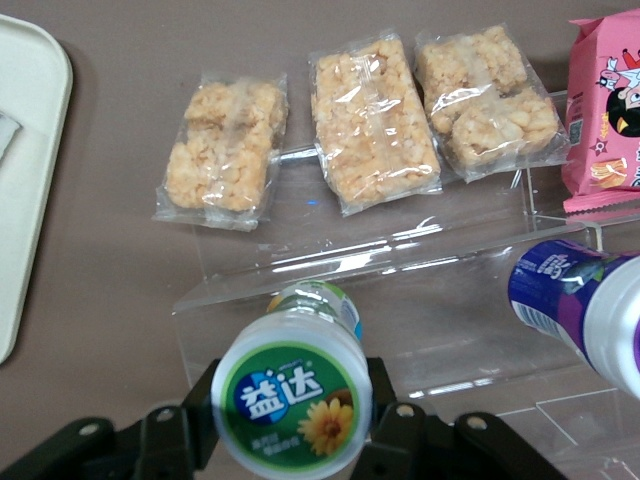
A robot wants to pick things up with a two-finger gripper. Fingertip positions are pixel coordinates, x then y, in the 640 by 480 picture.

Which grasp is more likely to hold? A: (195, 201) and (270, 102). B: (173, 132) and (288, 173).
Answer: B

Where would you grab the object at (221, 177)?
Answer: [[168, 134], [297, 159]]

